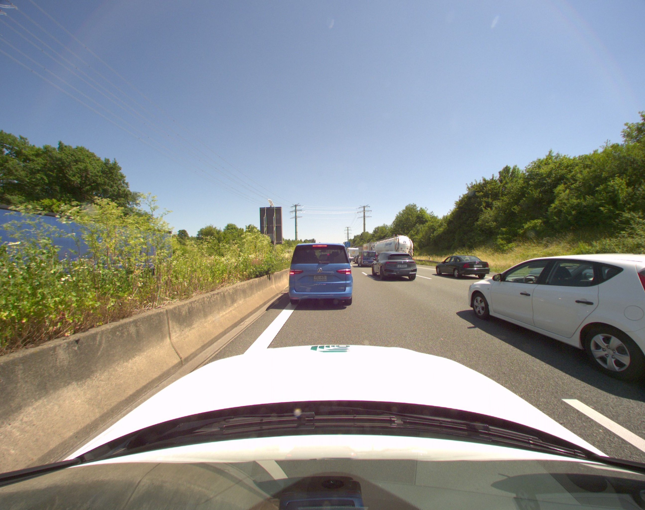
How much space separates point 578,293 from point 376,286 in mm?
7889

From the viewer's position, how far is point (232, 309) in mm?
5546

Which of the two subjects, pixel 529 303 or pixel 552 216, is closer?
pixel 529 303

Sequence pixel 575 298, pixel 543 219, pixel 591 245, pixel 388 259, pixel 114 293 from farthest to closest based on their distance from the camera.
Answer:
pixel 543 219 > pixel 591 245 > pixel 388 259 > pixel 575 298 > pixel 114 293

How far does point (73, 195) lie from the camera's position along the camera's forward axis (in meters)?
38.6

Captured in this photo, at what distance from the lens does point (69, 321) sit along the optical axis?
2.36 meters

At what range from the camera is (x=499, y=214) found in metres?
32.2

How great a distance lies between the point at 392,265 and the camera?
1346cm

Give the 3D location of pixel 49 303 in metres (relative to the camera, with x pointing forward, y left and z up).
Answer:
(2.15, 2.47, -0.44)

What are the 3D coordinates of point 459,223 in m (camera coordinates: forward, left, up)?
(38.46, -21.07, 4.77)

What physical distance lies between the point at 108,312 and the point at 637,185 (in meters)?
29.3

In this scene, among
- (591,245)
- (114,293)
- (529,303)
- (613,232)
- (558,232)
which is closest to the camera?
(114,293)

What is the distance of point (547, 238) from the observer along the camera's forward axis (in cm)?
2314

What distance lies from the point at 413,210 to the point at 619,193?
51709 mm

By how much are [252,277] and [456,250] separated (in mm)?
34587

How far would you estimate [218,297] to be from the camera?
5.04 m

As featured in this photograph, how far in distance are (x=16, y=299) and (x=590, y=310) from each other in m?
6.20

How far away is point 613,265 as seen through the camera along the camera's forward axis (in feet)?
9.99

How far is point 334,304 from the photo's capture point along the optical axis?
713 cm

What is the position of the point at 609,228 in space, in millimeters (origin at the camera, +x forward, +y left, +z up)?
(17801, -20817, 1791)

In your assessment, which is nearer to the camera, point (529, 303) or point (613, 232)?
point (529, 303)

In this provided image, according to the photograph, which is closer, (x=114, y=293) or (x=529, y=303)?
(x=114, y=293)

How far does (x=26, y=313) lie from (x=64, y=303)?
225 millimetres
